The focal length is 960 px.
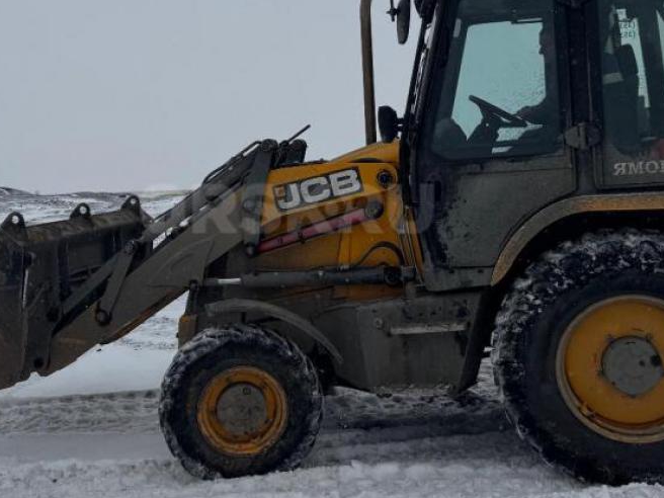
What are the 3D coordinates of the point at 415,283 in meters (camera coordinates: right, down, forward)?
(0.43, 0.18, 4.96)

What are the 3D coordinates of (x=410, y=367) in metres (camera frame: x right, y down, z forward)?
(0.39, 0.60, 4.89)

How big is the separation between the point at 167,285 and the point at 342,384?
112cm

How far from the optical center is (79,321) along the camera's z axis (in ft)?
17.6

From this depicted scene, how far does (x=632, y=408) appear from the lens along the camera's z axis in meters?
4.37

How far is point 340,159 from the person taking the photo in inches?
206

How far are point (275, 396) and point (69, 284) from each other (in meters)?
1.56

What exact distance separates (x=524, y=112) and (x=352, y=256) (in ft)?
3.96

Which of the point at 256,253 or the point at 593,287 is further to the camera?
the point at 256,253

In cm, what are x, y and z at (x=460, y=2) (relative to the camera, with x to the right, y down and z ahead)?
(63, -121, 468)

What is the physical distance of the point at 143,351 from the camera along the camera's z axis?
9091mm

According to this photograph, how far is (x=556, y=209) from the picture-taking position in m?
4.50

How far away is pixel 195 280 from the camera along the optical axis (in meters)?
5.30

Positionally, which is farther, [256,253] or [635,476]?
[256,253]

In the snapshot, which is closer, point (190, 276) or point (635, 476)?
point (635, 476)

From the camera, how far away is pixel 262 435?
15.7 feet

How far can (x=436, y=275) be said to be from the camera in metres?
4.83

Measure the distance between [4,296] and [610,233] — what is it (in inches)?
126

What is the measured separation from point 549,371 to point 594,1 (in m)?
1.75

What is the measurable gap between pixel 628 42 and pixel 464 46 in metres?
0.76

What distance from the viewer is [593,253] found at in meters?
4.36
